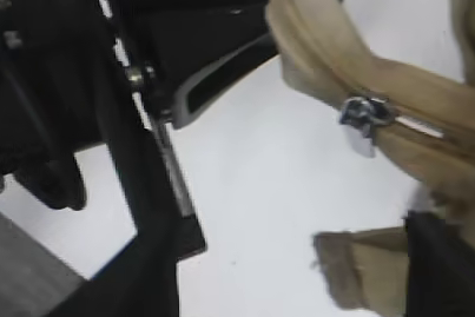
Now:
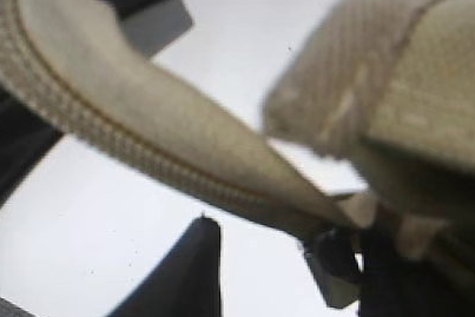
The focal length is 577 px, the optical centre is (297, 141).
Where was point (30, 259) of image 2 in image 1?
[85, 227]
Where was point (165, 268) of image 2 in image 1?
on the gripper
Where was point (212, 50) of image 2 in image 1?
[278, 86]
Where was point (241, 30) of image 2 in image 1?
hidden
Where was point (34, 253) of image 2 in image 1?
[91, 223]
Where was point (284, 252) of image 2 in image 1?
[298, 249]
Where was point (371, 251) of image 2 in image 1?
on the gripper
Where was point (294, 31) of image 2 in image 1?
hidden
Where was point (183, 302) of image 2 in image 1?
on the gripper
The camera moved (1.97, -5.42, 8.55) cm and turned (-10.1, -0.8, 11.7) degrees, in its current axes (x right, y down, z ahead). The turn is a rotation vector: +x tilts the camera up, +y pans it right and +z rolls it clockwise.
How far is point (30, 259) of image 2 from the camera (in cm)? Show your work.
In image 1: (85, 227)
Lens distortion: small
Without the rotation = (85, 227) rotated by (10.1, 0.8, -11.7) degrees = (109, 165)
Shift in y = 165 − 259 = -94 px
Pixels from centre = 165 − 141 = 24 px
Depth = (focal length × move down − pixels from centre × move ahead) ÷ shift = (577 × (-5.42) − 24 × 8.55) ÷ (-94) = (-3127.34 − 205.2) ÷ (-94) = -3332.54 ÷ (-94) = 35.5 cm
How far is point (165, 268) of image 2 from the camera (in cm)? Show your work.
In image 1: it moves with the camera, so can't triangulate
Depth by eye ≈ 9.6 cm
